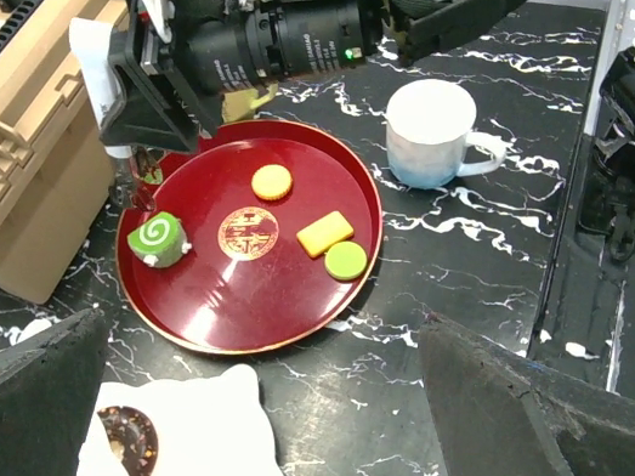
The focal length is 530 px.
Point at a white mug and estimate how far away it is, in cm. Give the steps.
Location: (430, 112)
Edges: (426, 79), (454, 176)
Span in pixels = √((454 - 426)² + (176 - 79)²) = 101 px
True span ≈ 10.7 cm
Distance from the camera = focal length × true span / span in pixels = 530 × 10.7 / 101 = 56.1 cm
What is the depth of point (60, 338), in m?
0.118
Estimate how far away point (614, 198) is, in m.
0.538
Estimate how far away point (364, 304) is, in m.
0.547
